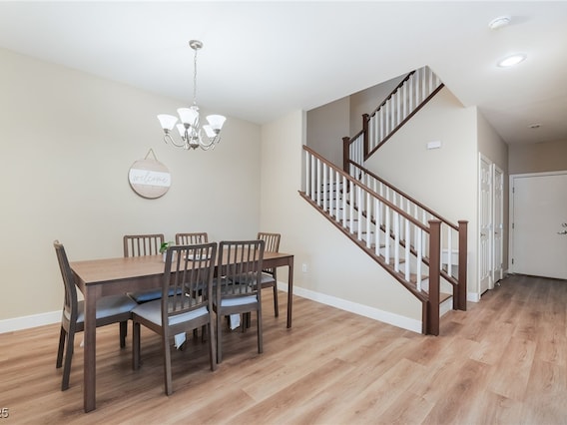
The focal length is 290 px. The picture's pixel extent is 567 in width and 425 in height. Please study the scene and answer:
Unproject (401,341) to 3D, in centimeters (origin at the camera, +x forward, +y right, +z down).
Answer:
(274, 109, 120)

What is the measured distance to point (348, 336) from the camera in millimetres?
2842

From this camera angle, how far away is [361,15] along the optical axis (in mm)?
2286

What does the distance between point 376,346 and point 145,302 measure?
2.02 meters

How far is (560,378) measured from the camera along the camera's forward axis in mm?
2187

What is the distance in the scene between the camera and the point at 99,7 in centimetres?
218

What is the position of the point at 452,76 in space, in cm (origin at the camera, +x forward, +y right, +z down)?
(324, 183, -148)

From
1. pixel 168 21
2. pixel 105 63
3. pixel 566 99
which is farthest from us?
pixel 566 99

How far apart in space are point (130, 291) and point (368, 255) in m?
2.55

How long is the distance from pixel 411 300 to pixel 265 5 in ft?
9.83

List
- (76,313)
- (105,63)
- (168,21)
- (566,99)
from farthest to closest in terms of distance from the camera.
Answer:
1. (566,99)
2. (105,63)
3. (168,21)
4. (76,313)

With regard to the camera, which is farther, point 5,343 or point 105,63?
point 105,63

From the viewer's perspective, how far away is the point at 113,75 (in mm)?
3258

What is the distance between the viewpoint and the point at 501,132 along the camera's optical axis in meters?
5.26

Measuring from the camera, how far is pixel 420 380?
2.11 m

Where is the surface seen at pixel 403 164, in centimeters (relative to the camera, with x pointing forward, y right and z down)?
(468, 189, -76)

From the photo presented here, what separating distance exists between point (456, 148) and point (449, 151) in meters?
0.09

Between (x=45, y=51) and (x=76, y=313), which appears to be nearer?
(x=76, y=313)

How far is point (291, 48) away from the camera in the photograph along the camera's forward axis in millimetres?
2747

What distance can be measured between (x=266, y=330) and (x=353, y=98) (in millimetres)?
5461

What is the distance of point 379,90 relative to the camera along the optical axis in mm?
6056

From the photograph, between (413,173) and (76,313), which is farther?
(413,173)

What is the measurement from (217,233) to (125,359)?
2.40 m
